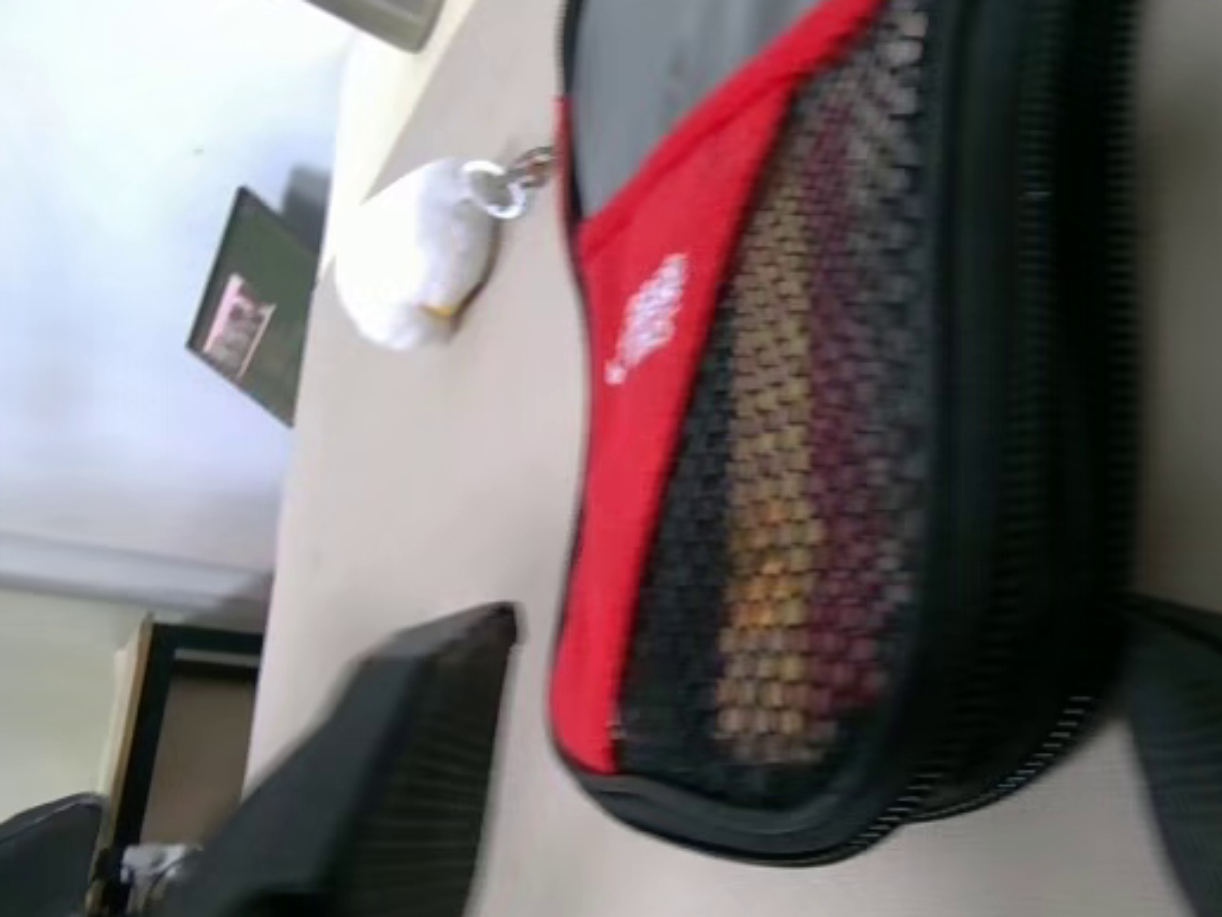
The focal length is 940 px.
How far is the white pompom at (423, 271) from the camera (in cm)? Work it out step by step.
Physical size ≈ 5.2 cm
Edges: (379, 193), (453, 325)
Apparent size = √((453 - 379)² + (325 - 193)²) = 151 px
Distance from the camera = focal length × physical size / apparent size = 940 × 5.2 / 151 = 32.4 cm
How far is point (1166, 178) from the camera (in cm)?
11.5
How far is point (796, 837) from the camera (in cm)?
10.8
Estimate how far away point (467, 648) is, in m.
0.09
